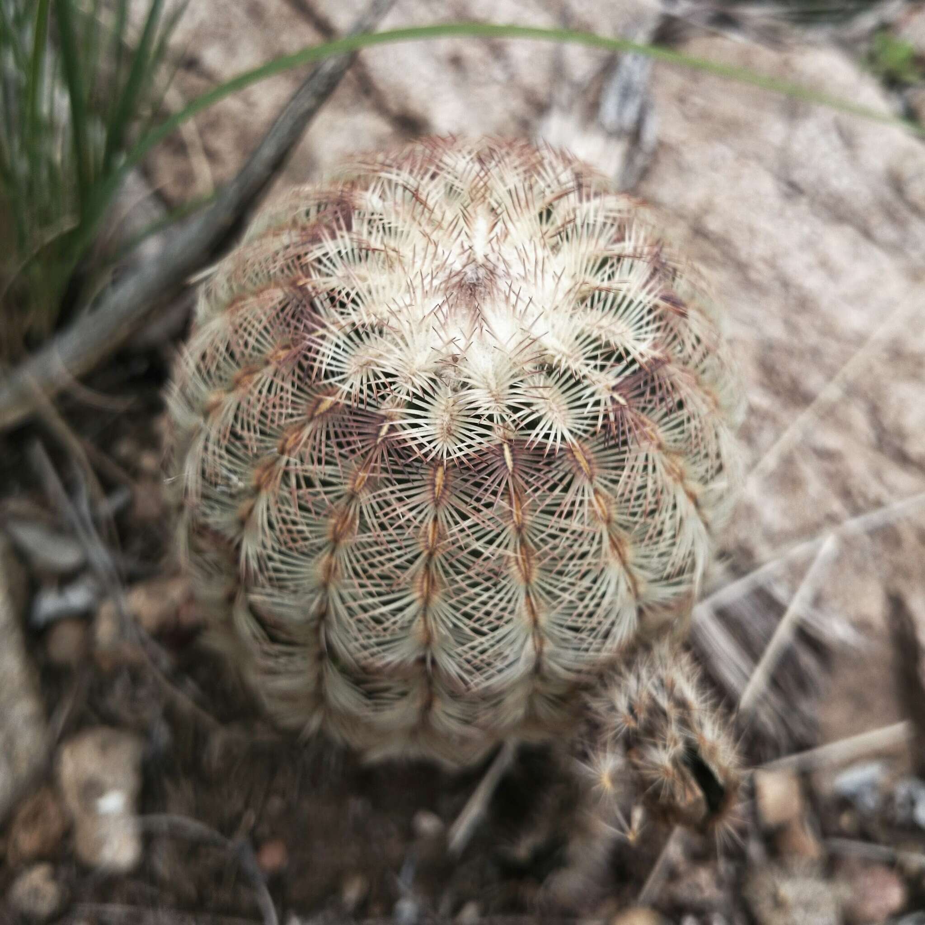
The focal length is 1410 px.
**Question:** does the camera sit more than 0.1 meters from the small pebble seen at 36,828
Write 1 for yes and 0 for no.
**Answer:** 1

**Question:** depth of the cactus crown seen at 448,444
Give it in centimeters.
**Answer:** 12.7 centimeters

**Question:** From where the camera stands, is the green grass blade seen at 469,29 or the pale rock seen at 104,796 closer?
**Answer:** the green grass blade

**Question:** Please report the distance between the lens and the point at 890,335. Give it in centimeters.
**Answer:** 19.0 centimeters

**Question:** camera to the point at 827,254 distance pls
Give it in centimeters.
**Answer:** 19.5 centimeters

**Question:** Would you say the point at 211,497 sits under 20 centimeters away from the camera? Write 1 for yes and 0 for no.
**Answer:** 1

